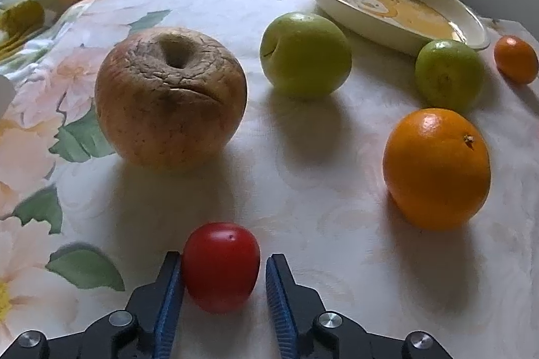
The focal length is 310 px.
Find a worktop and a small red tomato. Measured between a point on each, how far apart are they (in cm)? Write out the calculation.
Worktop: at (354, 269), depth: about 12.5 cm
Small red tomato: at (220, 267), depth: about 10.2 cm
Gap in the image plane: about 5.9 cm
Depth gap = 12.5 - 10.2 = 2.3 cm
Total distance = sqrt(gap in the image plane^2 + depth gap^2) = sqrt(5.9^2 + 2.3^2) = 6.3 cm
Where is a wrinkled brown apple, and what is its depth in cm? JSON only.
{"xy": [170, 96], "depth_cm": 10.9}
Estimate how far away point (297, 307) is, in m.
0.082
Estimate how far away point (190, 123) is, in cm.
11.4
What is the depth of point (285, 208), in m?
0.143
